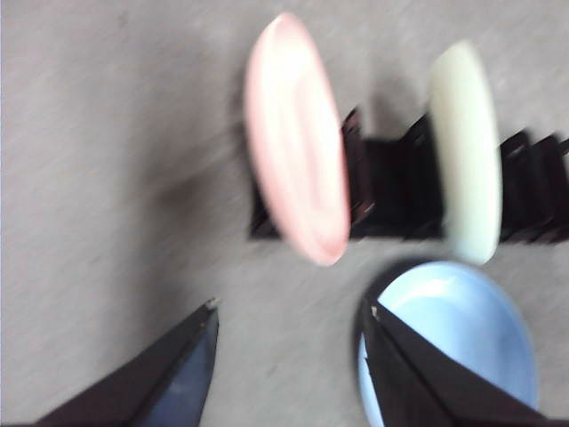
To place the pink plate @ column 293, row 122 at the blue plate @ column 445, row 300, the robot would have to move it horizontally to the right in the image.
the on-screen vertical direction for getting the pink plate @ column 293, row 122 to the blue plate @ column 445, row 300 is down
